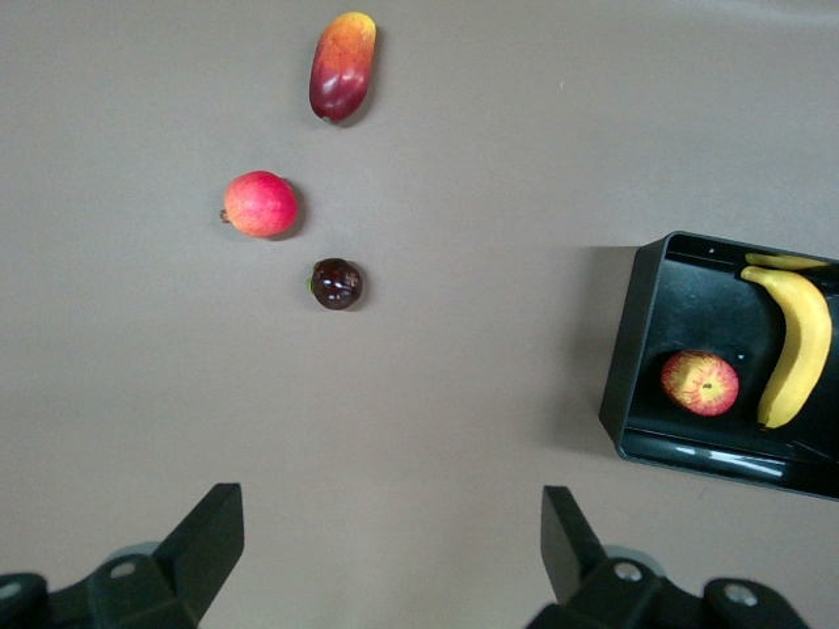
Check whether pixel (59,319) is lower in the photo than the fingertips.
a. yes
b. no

b.

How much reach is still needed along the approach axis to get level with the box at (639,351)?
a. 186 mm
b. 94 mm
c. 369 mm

c.

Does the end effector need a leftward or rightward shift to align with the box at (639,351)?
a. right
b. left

a.

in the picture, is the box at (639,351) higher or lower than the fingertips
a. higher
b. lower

a.

